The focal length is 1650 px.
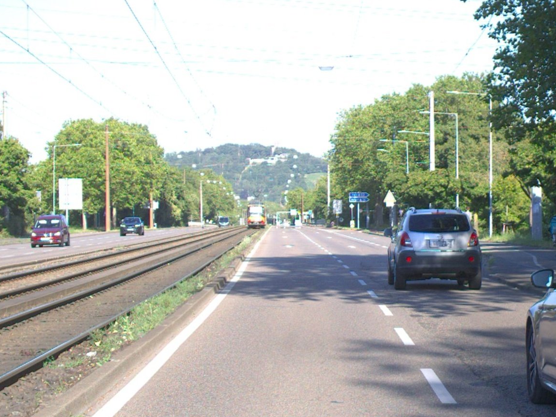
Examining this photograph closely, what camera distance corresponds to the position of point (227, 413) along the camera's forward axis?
1298 cm

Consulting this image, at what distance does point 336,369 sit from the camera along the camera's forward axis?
55.0ft

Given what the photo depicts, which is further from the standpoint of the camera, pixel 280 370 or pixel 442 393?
pixel 280 370

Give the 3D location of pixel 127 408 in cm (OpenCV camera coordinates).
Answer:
(-121, 160, 1335)

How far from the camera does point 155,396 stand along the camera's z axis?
46.8ft

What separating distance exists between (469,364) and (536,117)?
25.0 meters

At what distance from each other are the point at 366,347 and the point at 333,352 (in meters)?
0.96

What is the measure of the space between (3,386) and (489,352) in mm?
5811

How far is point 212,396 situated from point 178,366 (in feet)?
9.08

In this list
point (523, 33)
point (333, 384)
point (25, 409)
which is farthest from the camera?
point (523, 33)

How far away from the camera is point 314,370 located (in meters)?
16.7

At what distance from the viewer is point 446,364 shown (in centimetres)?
1754

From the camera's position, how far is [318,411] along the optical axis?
1319cm

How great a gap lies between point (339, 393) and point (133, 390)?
72.5 inches

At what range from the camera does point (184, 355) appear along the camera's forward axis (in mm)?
18389

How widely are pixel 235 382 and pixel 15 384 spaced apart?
7.25 feet

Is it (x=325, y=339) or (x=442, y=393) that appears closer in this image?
(x=442, y=393)

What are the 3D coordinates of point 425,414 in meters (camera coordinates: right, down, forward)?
(1.16, 1.62, 12.96)

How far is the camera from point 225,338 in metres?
20.9

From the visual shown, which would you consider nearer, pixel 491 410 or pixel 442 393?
pixel 491 410

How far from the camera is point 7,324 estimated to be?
83.9 feet

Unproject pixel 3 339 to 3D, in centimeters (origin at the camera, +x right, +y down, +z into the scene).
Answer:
(-357, 169, 2163)

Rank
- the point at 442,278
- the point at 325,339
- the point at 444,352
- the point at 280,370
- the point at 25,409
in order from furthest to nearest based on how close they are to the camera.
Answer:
1. the point at 442,278
2. the point at 325,339
3. the point at 444,352
4. the point at 280,370
5. the point at 25,409
